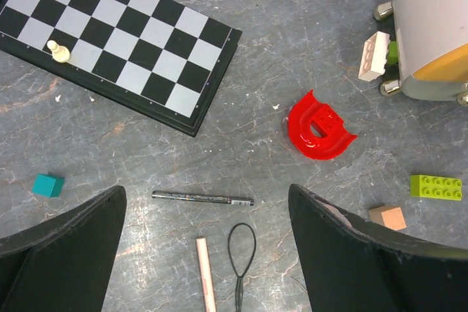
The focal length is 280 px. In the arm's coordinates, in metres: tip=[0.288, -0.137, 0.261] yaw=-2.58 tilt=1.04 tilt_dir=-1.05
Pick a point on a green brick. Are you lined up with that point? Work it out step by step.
Green brick: at (429, 186)
Where the gripper would land if lowered straight down: (196, 198)
Error right in the picture ≈ 0.337 m
Error up in the picture ≈ 0.012 m
Picture right, in the arm's axes = (cos(yaw), sin(yaw)) = (cos(-2.58), sin(-2.58)) = (-0.846, -0.533)
Picture up, in the arm's axes = (-sin(yaw), cos(yaw)) = (0.533, -0.846)
Move = error right × picture right + error up × picture up = 0.337 × (-0.846, -0.533) + 0.012 × (0.533, -0.846) = (-0.279, -0.190) m
Target = tip + move = (0.288, -0.137) + (-0.279, -0.190) = (0.009, -0.327) m
Distance to move = √((-0.279)² + (-0.190)²) = 0.338 m
Lined up (within 0.02 m)? 0.338 ≥ 0.02, so no
